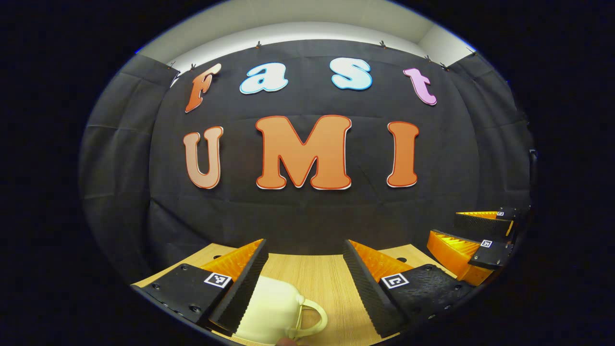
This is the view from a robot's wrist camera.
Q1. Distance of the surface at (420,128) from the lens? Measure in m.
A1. Somewhere near 0.53 m.

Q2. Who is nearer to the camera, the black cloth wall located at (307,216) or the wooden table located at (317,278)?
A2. The wooden table sits closer.

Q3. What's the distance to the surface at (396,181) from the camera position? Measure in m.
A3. Estimated at 0.58 m.

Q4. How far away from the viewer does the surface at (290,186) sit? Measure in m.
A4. Maybe 0.62 m.

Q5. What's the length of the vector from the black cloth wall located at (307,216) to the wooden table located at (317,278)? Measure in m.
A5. About 0.31 m.

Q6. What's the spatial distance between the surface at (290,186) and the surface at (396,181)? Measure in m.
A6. Around 0.45 m.

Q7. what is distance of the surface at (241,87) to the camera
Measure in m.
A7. About 0.60 m from the camera.

